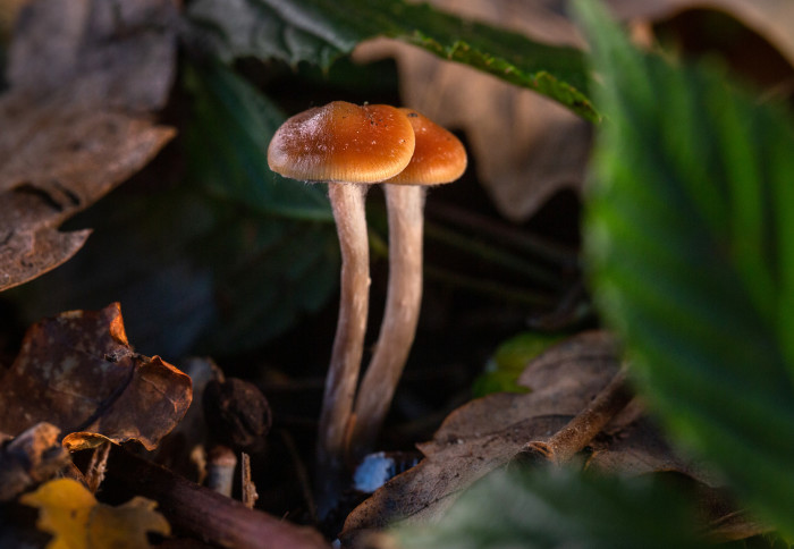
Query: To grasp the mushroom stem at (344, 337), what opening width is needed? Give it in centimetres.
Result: 0.5 centimetres
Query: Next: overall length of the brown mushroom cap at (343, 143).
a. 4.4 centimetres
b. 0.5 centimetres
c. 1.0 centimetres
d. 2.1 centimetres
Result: d.
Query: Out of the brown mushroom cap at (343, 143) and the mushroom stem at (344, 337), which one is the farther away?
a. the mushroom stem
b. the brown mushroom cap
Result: a.
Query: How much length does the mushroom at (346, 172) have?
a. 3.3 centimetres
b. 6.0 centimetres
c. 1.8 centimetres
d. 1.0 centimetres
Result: b.
